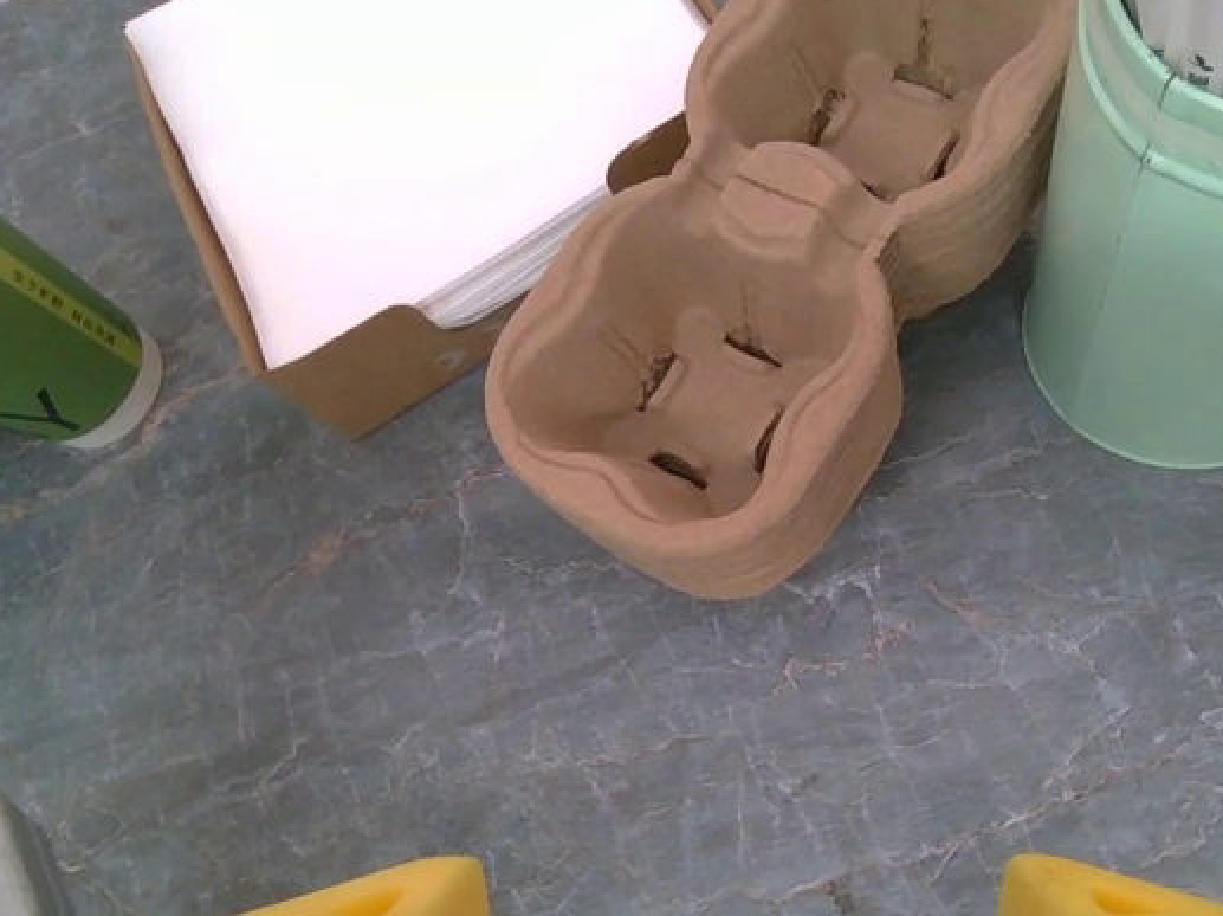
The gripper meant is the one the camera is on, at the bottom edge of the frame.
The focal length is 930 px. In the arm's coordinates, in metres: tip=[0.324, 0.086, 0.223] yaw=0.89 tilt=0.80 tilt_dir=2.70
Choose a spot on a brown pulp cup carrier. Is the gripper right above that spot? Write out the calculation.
Brown pulp cup carrier: pixel (694, 379)
Spot straight below the gripper: (897, 866)
Error right in the picture ≈ -0.053 m
Error up in the picture ≈ 0.149 m
Picture right, in the arm's axes = (cos(yaw), sin(yaw)) = (cos(0.89), sin(0.89)) = (0.629, 0.777)
Picture up, in the arm's axes = (-sin(yaw), cos(yaw)) = (-0.777, 0.629)
Move = error right × picture right + error up × picture up = -0.053 × (0.629, 0.777) + 0.149 × (-0.777, 0.629) = (-0.149, 0.053) m
Target = tip + move = (0.324, 0.086) + (-0.149, 0.053) = (0.175, 0.139) m
Distance to move = √((-0.149)² + 0.053²) = 0.158 m
Lined up (within 0.02 m)? 0.158 ≥ 0.02, so no
